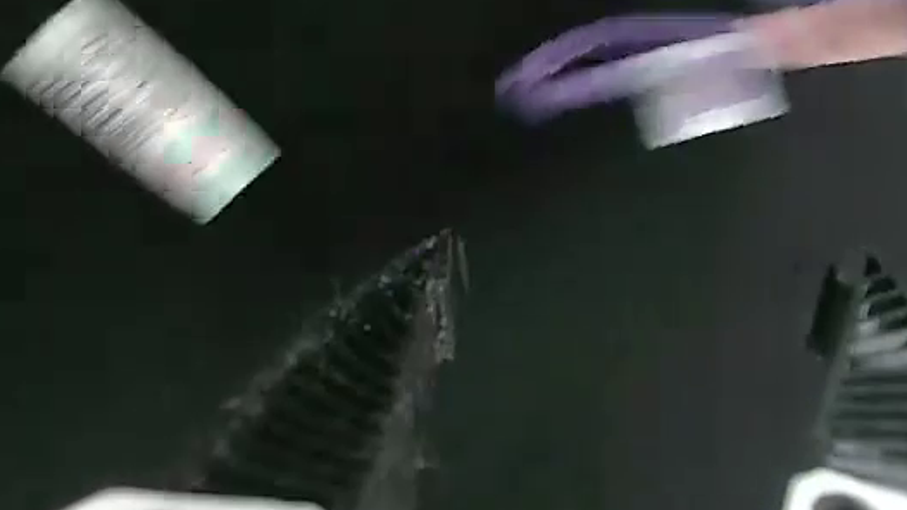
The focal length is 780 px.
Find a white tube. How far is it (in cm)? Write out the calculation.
Position in the image: (142, 104)
Opposite edges: (104, 155), (185, 58)
Span in pixels = √((185 - 104)² + (155 - 58)²) = 126 px
True span ≈ 3.4 cm
Depth = focal length × true span / span in pixels = 780 × 3.4 / 126 = 21.0 cm
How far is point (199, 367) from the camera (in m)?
0.22
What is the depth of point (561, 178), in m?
0.30
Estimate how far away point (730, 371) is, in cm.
34.8
